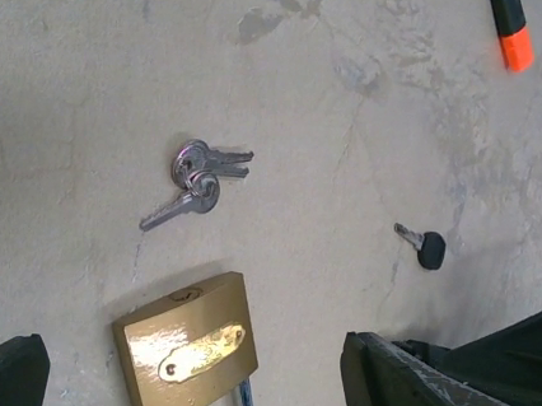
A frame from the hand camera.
Q: Given the gripper's current pointing direction, how far ahead of the fingertips is the brass padlock at (190, 353)?
A: about 46 mm
Q: Left/right offset of the brass padlock at (190, 353) with respect to the end effector?
A: left by 7 mm
